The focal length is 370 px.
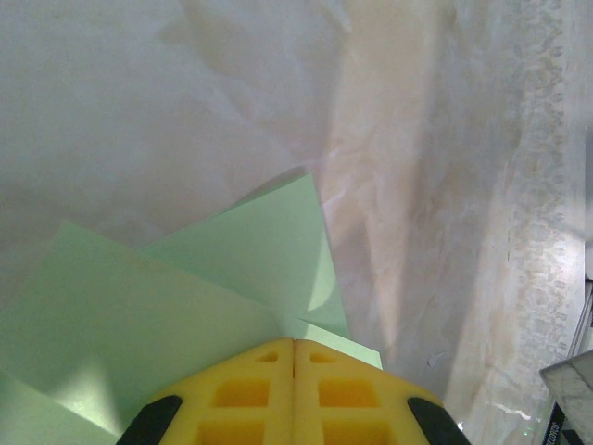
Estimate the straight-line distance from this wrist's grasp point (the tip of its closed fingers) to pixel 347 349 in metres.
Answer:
0.03

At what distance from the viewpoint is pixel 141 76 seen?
6.8 cm

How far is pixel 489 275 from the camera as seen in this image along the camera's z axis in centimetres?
21.4

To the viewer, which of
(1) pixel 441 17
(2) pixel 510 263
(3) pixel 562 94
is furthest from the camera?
(3) pixel 562 94

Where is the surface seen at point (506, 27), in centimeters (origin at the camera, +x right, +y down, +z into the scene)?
(12.8, -11.8, 21.4)

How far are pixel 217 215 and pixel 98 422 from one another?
4.5cm

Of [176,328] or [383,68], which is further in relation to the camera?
[383,68]

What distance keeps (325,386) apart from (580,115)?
49.0 cm

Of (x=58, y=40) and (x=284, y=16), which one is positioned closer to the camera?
(x=58, y=40)

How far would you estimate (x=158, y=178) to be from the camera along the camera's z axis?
72mm

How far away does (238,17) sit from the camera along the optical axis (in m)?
0.08

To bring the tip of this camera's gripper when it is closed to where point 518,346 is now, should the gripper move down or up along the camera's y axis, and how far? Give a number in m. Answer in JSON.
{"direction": "down", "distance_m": 0.056}

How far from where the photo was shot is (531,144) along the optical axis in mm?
267

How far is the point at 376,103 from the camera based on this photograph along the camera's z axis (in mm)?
123

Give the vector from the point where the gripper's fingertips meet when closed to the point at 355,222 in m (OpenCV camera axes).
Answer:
(0.020, -0.035, 0.024)

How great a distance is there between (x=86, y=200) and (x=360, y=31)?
0.317ft

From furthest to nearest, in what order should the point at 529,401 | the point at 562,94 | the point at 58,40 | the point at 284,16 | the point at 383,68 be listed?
the point at 562,94 > the point at 529,401 > the point at 383,68 > the point at 284,16 > the point at 58,40

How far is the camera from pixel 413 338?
0.494 ft

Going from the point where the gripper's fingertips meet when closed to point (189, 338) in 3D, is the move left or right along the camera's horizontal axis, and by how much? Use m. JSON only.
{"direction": "left", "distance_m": 0.022}

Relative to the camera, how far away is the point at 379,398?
65 mm

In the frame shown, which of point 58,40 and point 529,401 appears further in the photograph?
point 529,401

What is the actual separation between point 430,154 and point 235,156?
0.327 ft

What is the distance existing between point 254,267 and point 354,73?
0.226 ft

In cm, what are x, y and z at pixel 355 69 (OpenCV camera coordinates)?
(2.0, -4.9, 11.4)

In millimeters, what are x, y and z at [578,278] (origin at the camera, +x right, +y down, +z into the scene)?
(368, 68, 460)

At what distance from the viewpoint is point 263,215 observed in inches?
3.57

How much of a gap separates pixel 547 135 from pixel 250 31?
31.0 cm
